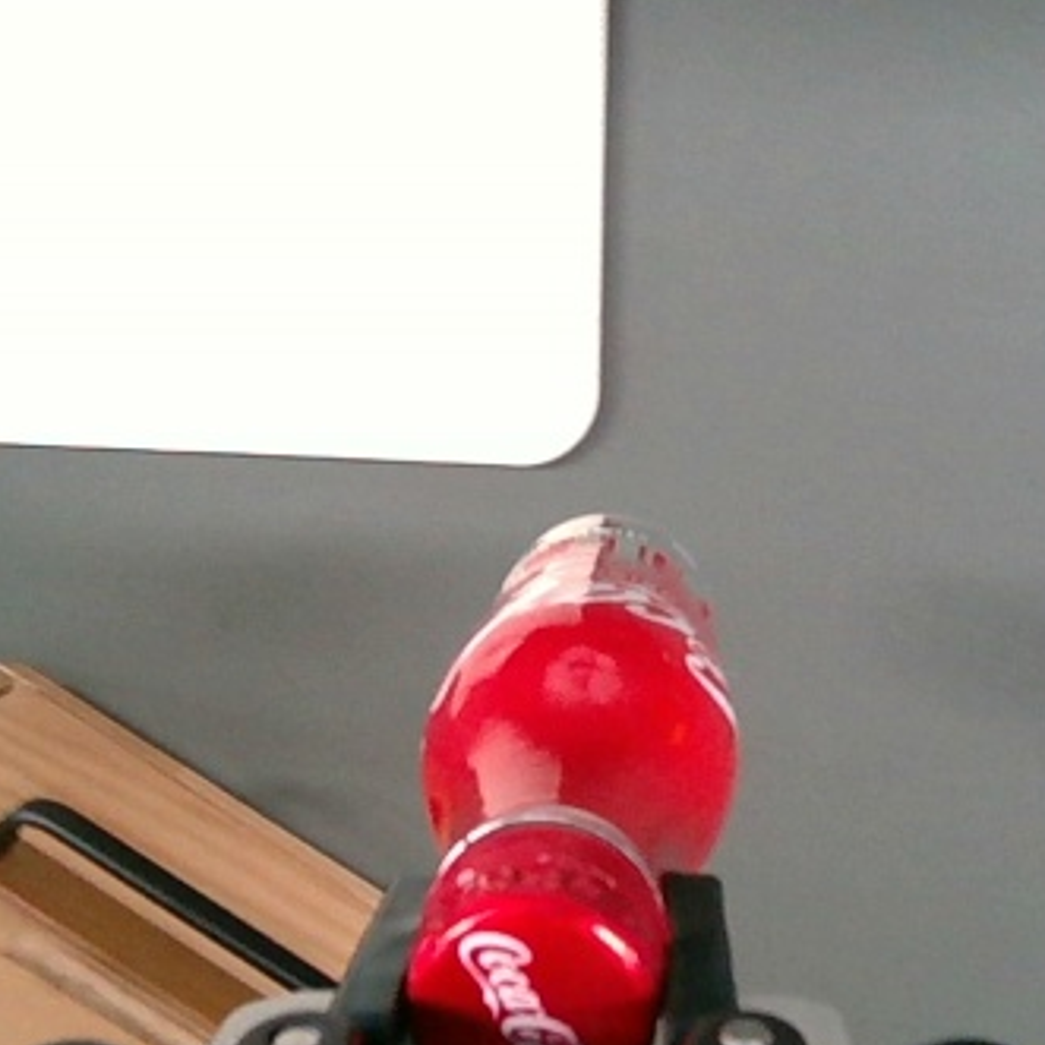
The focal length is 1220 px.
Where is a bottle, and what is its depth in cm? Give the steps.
Pixel: (582, 740)
Endpoints: (423, 772), (702, 864)
Size in the image = sqrt((702 - 423)^2 + (864 - 772)^2) = 294 px
True size: about 4.1 cm
Distance from the camera = focal length * true size / size in the image = 1220 * 4.1 / 294 = 17.0 cm
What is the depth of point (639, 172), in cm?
50.3
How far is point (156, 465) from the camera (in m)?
0.550
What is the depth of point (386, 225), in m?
0.517
